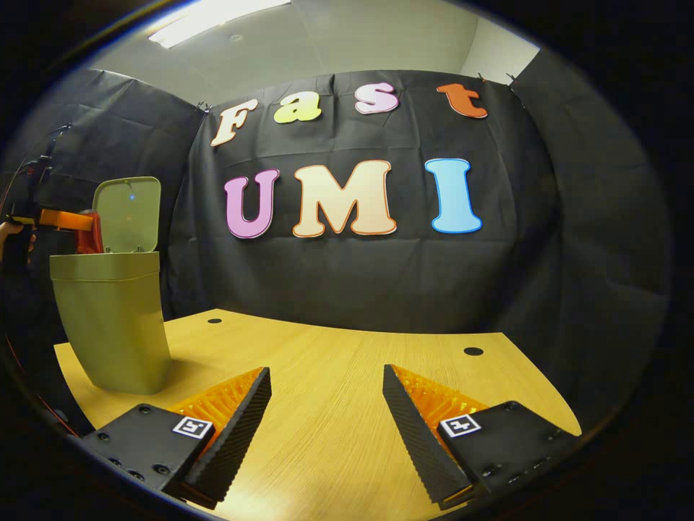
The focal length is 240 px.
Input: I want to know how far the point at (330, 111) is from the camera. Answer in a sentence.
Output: The depth is 778 mm.
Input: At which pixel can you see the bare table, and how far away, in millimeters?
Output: (329, 347), 554 mm
